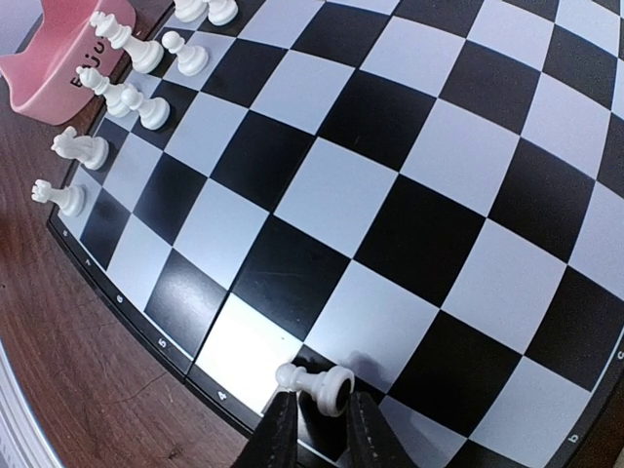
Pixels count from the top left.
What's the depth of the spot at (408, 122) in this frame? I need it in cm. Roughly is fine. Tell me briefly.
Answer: That's 11 cm.
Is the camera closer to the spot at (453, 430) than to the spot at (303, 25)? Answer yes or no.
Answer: yes
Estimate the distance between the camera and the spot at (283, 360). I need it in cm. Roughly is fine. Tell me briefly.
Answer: Estimated at 10 cm.
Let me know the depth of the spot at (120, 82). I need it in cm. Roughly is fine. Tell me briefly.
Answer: The camera is 16 cm from the spot at (120, 82).
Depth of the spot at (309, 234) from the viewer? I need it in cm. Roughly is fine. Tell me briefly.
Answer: 11 cm from the camera.
